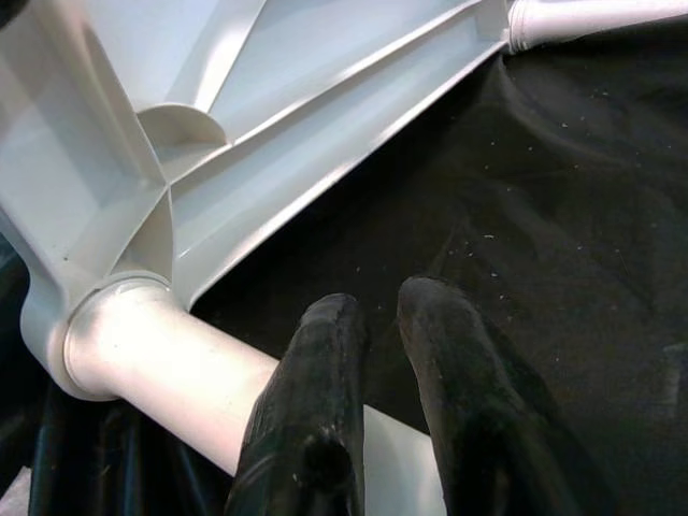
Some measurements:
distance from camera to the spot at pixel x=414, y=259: 23 cm
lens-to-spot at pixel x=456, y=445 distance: 6 cm
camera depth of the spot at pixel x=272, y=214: 21 cm
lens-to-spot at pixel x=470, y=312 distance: 8 cm
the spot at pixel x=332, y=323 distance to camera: 8 cm
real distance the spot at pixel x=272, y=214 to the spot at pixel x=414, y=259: 8 cm
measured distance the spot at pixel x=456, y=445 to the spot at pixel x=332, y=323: 3 cm
